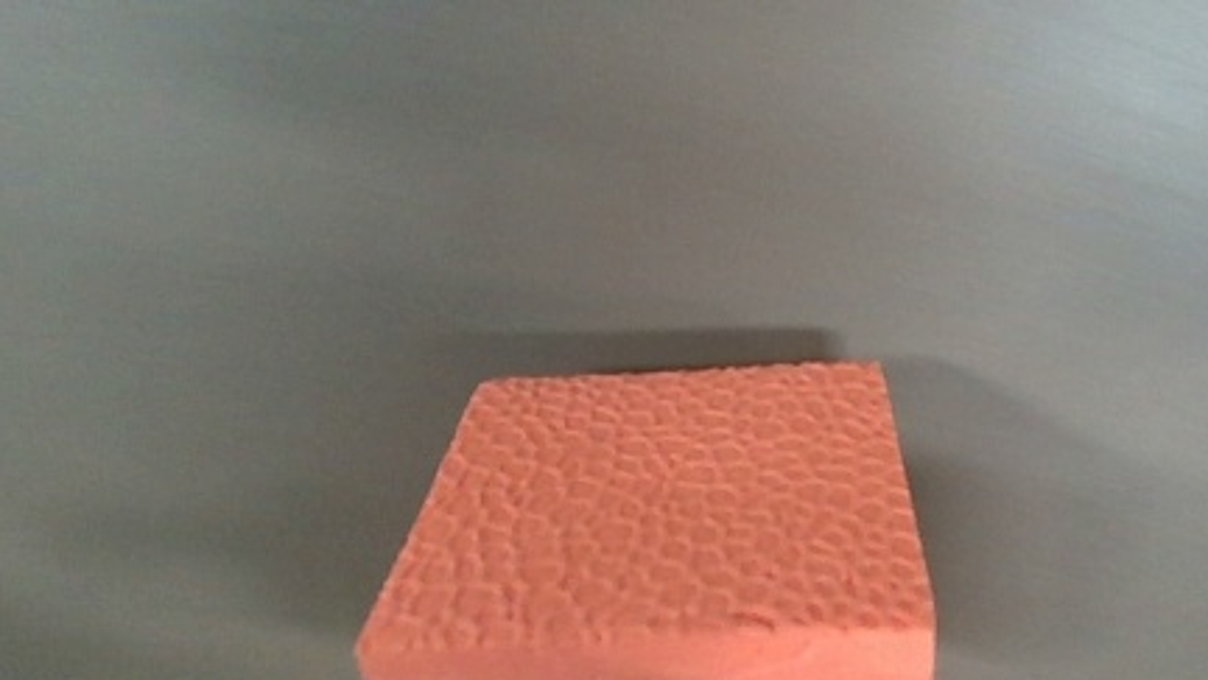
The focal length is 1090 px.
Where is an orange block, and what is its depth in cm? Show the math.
Location: (650, 633)
Opposite edges: (364, 674), (932, 674)
Apparent size = 932 - 364 = 568 px
Actual size: about 5.8 cm
Distance = focal length * actual size / apparent size = 1090 * 5.8 / 568 = 11.1 cm
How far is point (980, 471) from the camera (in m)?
0.178
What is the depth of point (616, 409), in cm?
14.9
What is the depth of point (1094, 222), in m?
0.166
